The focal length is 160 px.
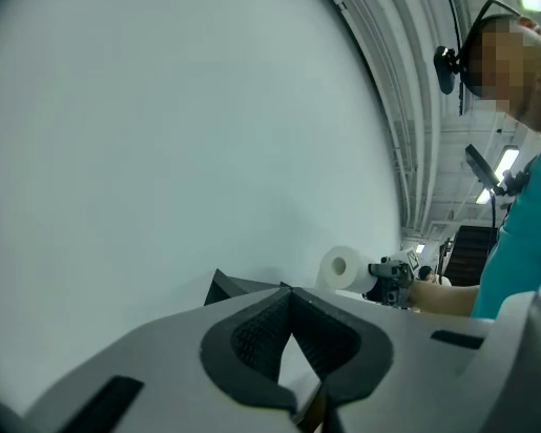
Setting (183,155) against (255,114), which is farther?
(255,114)

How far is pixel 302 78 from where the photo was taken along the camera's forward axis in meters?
0.353

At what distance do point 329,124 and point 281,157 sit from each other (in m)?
0.284

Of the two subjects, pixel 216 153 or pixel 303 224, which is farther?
pixel 303 224

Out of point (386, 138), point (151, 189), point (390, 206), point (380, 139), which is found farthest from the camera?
point (390, 206)

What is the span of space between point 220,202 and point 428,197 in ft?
9.942

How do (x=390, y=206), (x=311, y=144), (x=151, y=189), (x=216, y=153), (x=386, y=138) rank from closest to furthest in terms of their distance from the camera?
(x=151, y=189), (x=216, y=153), (x=311, y=144), (x=386, y=138), (x=390, y=206)

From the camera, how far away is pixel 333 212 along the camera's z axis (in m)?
0.514

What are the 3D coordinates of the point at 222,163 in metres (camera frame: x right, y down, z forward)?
(-0.079, -0.085, 0.246)

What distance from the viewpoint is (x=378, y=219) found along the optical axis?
41.78 inches

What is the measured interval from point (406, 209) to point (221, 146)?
3697mm

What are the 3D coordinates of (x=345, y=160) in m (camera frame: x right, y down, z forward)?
(0.289, -0.222, 0.557)

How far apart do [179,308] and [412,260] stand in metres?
0.531

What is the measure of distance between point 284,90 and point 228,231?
34.2 centimetres

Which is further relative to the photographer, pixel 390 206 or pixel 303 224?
pixel 390 206

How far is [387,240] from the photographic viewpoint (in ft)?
4.900

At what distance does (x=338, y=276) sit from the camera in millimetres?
322

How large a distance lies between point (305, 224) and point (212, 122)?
0.309 metres

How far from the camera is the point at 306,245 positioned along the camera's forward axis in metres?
0.417

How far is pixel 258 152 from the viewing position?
291 millimetres

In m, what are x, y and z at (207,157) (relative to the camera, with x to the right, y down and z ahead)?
(-0.098, -0.090, 0.228)

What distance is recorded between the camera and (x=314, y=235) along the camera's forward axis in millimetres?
443

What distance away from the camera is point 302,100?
35.9cm
